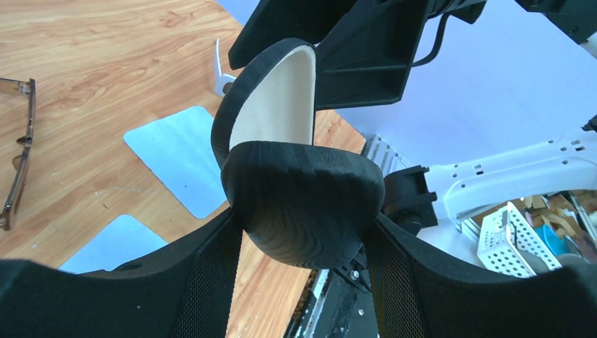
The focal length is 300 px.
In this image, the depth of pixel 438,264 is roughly 0.077 meters.
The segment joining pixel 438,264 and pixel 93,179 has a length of 0.352 meters.
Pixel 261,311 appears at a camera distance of 0.349 meters.
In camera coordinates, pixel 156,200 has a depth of 0.346 meters.
